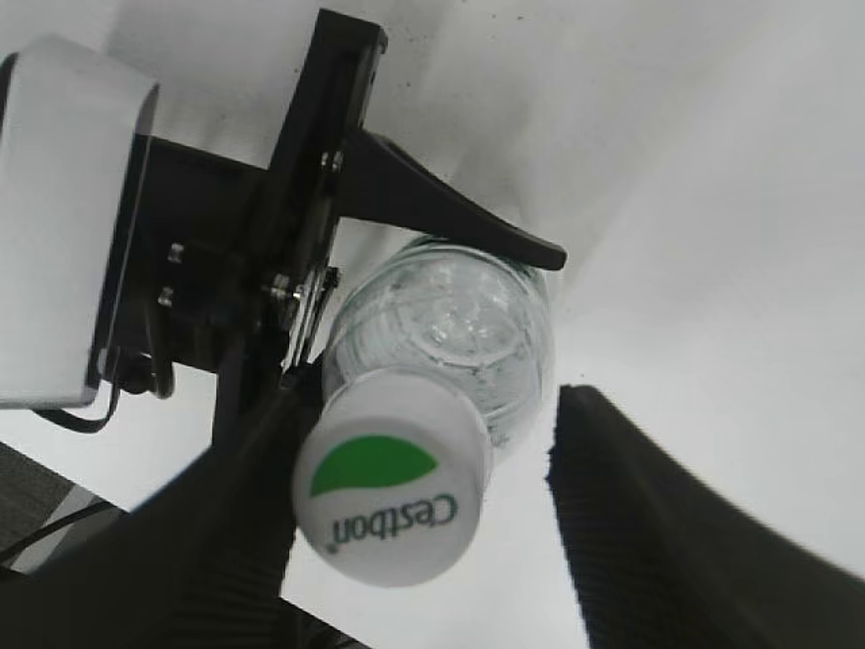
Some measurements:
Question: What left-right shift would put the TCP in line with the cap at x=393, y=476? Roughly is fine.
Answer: 6 mm to the left

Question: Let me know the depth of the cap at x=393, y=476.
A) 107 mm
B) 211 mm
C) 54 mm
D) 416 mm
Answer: A

